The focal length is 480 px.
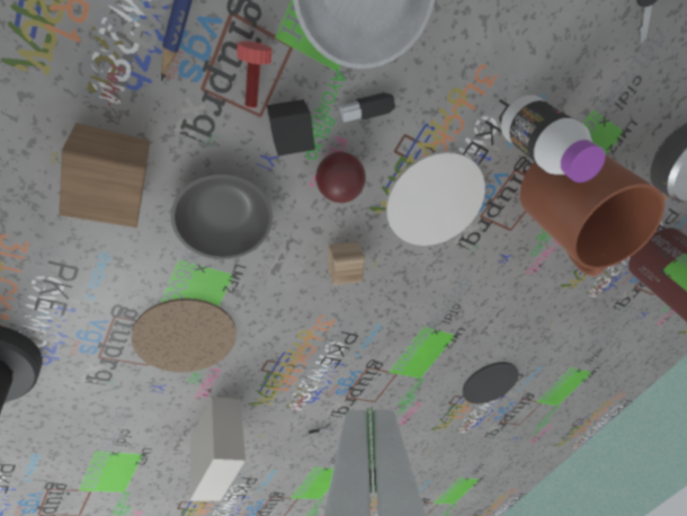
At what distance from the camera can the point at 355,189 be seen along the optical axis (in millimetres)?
400

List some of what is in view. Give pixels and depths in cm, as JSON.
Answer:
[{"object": "bolt", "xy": [253, 59], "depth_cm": 34.2}, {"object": "ball", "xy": [340, 177], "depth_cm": 39.2}, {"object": "pencil", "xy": [178, 18], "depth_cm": 33.0}, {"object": "plug", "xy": [368, 107], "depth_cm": 39.2}, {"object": "bowl", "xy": [221, 216], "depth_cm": 42.8}, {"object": "block", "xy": [291, 127], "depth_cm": 37.0}]

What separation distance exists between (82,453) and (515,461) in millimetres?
691

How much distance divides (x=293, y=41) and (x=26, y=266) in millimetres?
289

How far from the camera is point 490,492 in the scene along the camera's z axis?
90.6 centimetres

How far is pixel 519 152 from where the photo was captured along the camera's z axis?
46.6cm

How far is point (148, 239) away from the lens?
43.0cm

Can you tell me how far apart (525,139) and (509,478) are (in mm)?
723

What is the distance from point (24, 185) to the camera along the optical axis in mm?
380

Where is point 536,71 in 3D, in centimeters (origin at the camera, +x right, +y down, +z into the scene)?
(16.8, -16.2, 42.1)

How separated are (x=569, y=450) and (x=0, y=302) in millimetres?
908

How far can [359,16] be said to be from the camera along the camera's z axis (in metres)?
0.360

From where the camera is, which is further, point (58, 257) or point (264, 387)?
point (264, 387)

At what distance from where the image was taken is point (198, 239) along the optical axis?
0.427 meters

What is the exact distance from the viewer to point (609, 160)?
1.432 feet

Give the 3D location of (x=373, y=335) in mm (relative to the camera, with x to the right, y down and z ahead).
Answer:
(36, 92, 568)
